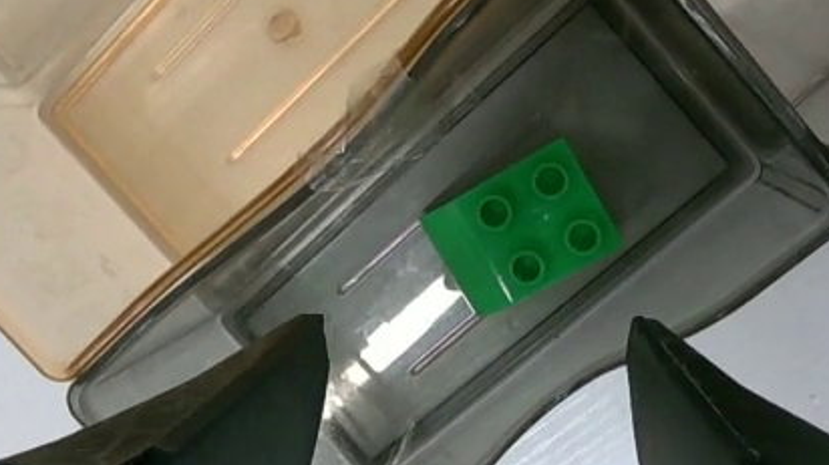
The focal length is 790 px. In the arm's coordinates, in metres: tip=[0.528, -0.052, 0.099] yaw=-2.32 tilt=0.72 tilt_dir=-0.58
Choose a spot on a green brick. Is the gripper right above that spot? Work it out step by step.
Green brick: pixel (534, 226)
Where the gripper would land: (515, 277)
Gap right in the image ≈ 0.004 m
Gap up in the image ≈ 0.013 m
Image right, in the arm's axes = (cos(yaw), sin(yaw)) = (cos(-2.32), sin(-2.32)) = (-0.681, -0.732)
Image up, in the arm's axes = (-sin(yaw), cos(yaw)) = (0.732, -0.681)
Move = gap right × image right + gap up × image up = 0.004 × (-0.681, -0.732) + 0.013 × (0.732, -0.681) = (0.007, -0.012) m
Goal = tip + move = (0.528, -0.052) + (0.007, -0.012) = (0.535, -0.064) m
Distance to move = √(0.007² + (-0.012)²) = 0.014 m
Lined up (within 0.02 m)? 0.014 < 0.02, so yes
